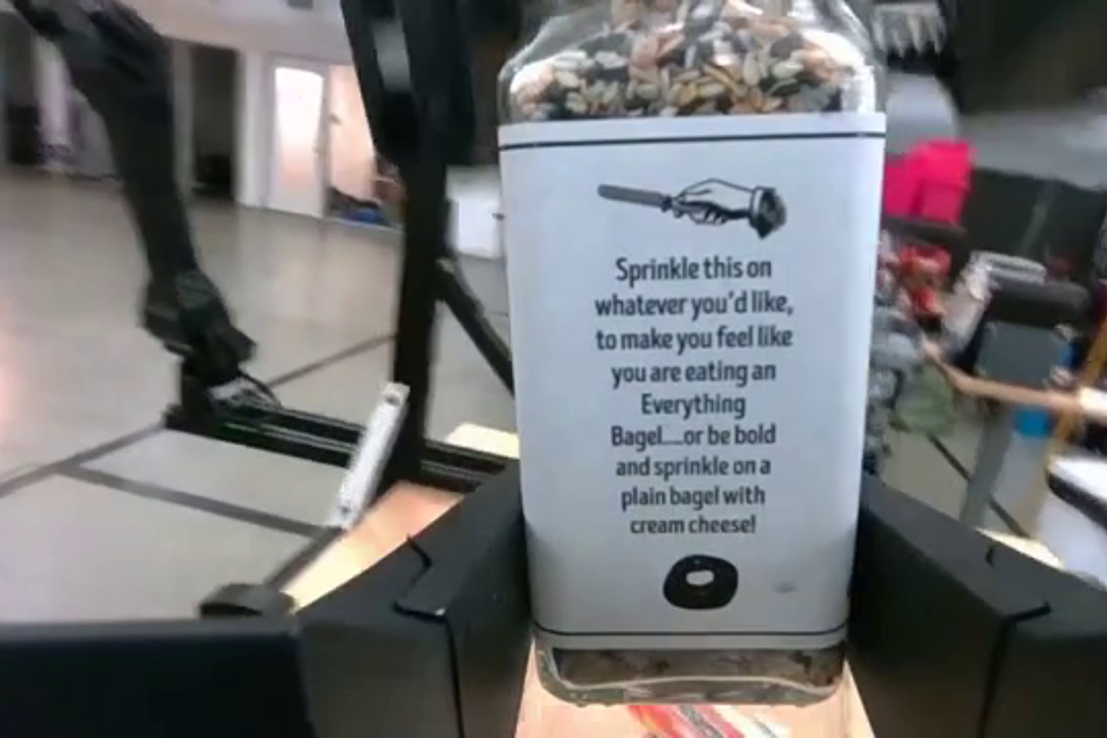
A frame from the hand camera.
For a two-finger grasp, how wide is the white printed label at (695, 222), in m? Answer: 0.041
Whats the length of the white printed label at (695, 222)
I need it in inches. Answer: 2.5
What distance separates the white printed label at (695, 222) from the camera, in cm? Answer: 7.2
